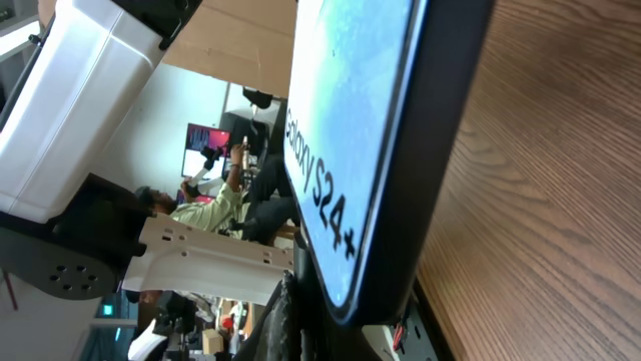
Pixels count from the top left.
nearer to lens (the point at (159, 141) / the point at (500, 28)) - The point at (500, 28)
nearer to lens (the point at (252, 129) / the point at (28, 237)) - The point at (28, 237)
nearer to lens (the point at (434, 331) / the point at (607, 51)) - The point at (607, 51)
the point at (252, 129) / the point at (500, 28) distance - 4.253 m
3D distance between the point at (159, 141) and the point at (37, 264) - 4.585 m
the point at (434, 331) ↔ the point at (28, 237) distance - 0.431 m
